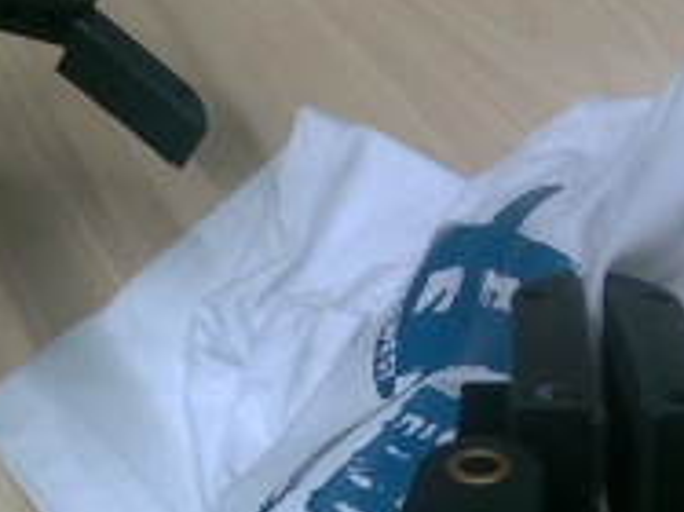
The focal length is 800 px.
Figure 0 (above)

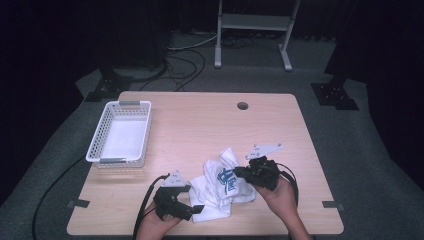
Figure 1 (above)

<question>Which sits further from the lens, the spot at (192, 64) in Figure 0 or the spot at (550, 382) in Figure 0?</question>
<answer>The spot at (192, 64) in Figure 0.</answer>
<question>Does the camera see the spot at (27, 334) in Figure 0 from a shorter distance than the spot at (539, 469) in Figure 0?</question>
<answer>Nope.</answer>
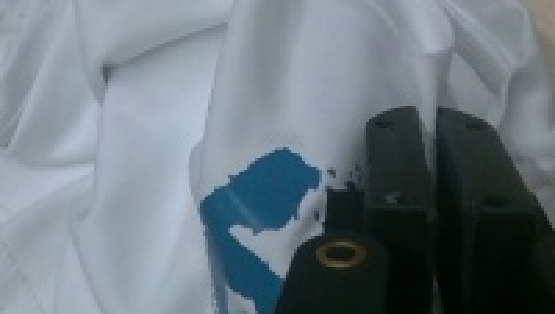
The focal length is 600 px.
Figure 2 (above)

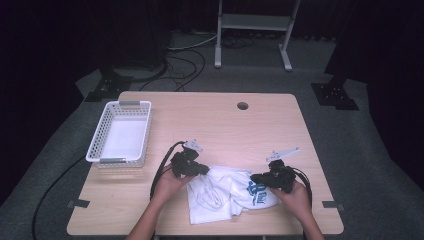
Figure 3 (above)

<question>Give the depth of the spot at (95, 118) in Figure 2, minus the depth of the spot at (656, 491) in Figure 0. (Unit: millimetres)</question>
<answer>110 millimetres.</answer>
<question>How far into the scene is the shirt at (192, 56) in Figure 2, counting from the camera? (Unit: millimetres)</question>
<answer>142 millimetres.</answer>
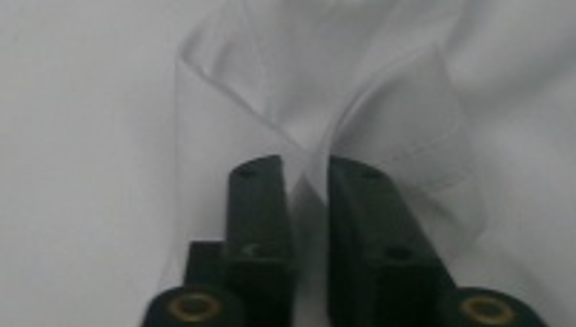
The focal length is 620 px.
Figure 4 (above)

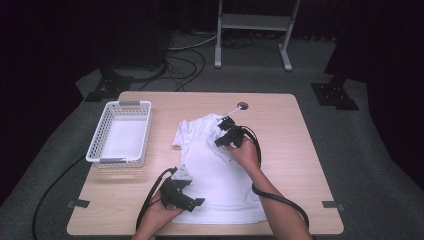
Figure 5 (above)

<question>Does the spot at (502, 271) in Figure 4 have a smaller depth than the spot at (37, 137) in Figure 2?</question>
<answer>Yep.</answer>
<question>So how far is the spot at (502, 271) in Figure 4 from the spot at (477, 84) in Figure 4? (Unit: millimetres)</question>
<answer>35 millimetres.</answer>
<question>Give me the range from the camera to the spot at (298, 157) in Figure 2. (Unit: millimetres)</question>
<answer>99 millimetres.</answer>
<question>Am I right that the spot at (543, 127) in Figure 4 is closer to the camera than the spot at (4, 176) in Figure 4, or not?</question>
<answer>Yep.</answer>
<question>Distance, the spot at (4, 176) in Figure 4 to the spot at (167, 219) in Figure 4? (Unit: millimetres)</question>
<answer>44 millimetres.</answer>
